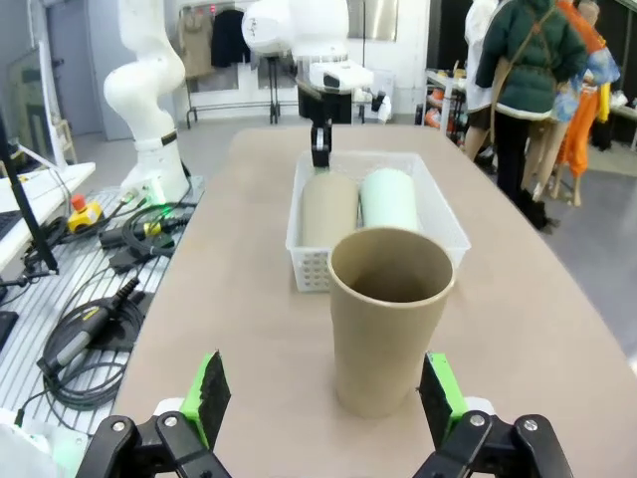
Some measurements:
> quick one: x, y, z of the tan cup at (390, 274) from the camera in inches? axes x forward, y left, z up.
(11.3, -2.2, -0.7)
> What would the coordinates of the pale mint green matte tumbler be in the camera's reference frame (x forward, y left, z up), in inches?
(18.7, -3.6, 3.2)
